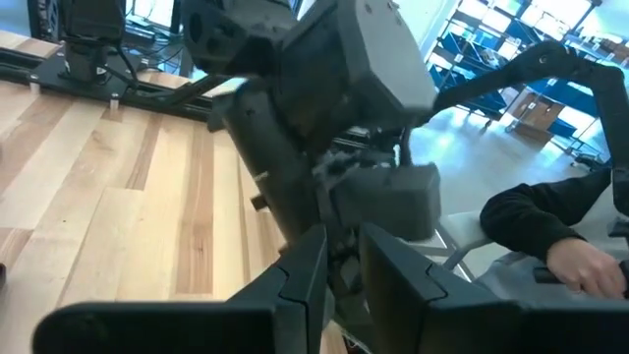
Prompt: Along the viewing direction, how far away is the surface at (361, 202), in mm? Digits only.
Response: 196

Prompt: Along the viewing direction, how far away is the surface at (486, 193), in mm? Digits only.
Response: 2944

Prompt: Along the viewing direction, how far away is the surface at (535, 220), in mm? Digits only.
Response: 608

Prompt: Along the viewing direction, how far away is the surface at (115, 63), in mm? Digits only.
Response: 558

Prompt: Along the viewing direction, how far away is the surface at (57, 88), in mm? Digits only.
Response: 496

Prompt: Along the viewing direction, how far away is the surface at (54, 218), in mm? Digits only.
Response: 337

